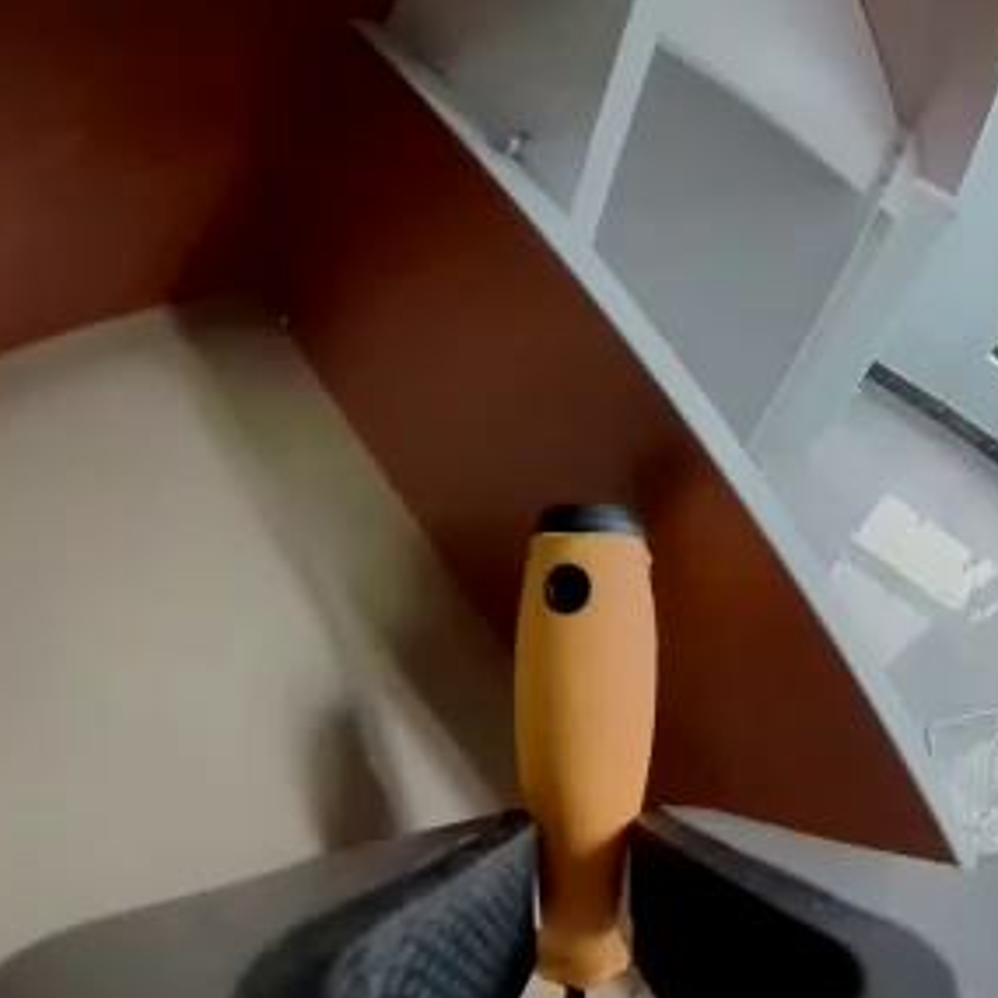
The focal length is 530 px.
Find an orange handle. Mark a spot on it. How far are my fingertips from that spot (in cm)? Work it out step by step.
Where the fingertips would meet: at (610, 796), depth ≈ 11.0 cm
Orange handle: at (590, 614), depth ≈ 10.3 cm
Ahead = object depth − fingertip depth = 10.3 − 11.0 = -0.7 cm
Right of the fingertips ≈ -0.5 cm
Down from the fingertips ≈ -4.1 cm
Straight-line distance = √(ahead² + right² + down²) = √((-0.7)² + (-0.5)² + (-4.1)²) = 4.2 cm
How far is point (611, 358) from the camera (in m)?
0.107
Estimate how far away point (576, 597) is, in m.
0.107
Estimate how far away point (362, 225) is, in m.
0.125
